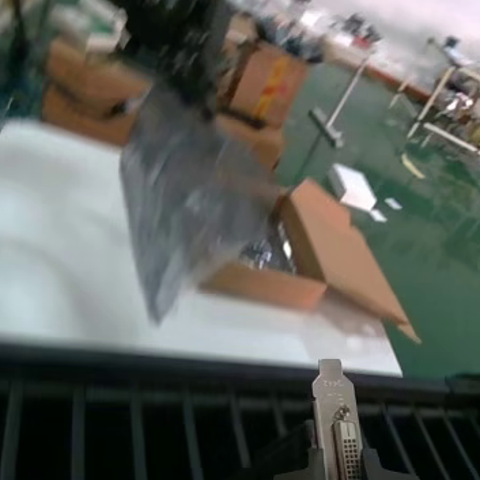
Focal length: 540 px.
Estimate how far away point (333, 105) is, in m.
4.039
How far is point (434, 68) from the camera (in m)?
4.868
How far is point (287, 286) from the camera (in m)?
0.731
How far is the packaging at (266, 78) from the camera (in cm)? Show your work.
True span: about 27.2 cm
Edge pixels: (251, 118), (279, 48)
Span in the image = sqrt((279 - 251)^2 + (118 - 48)^2) = 75 px
Depth = focal length * true span / span in the image = 540 * 27.2 / 75 = 195.8 cm
